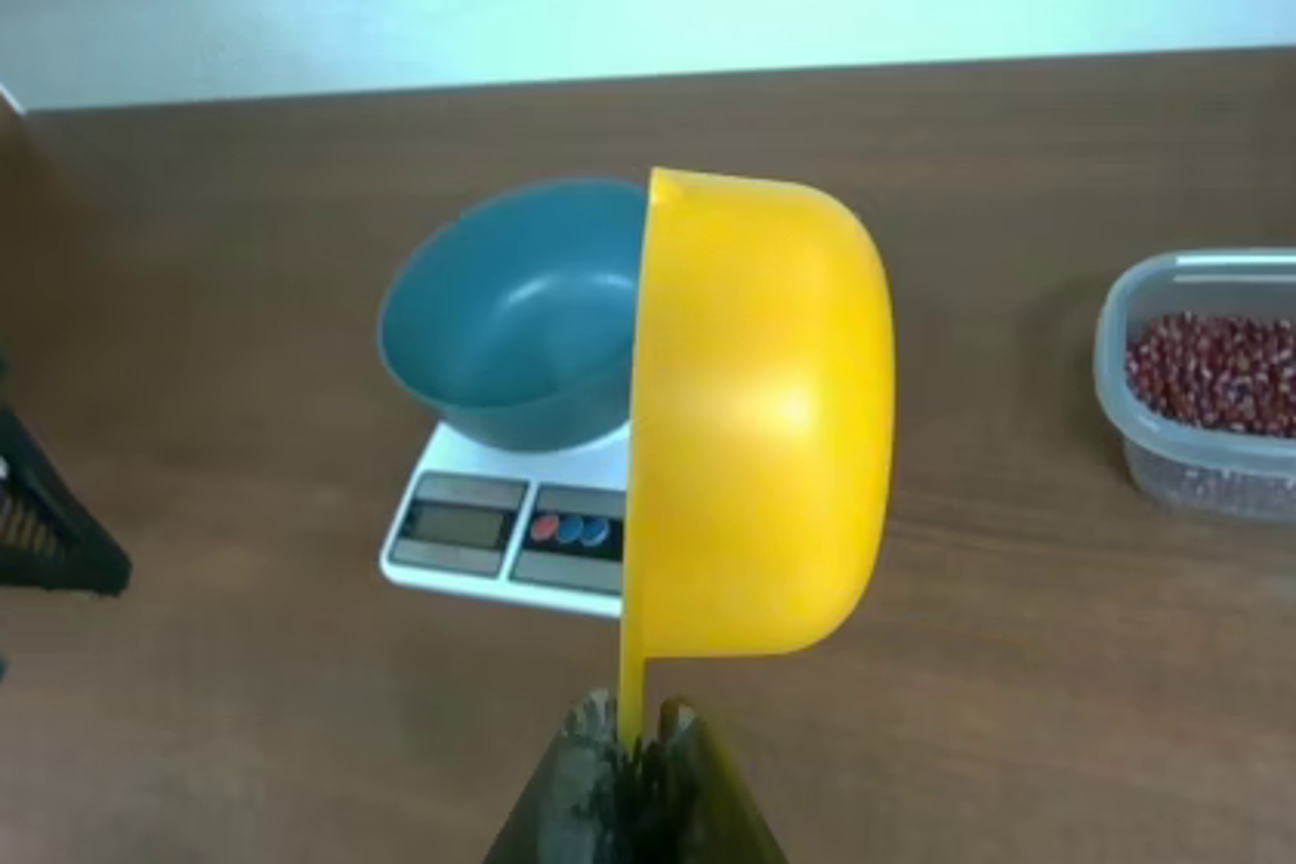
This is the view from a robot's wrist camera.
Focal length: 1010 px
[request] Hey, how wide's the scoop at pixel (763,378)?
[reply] 2.8 centimeters
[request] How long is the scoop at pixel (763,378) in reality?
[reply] 5.3 centimeters
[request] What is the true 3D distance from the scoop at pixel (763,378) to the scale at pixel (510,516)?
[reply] 43.9 centimeters
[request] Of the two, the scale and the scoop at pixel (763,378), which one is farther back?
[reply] The scale
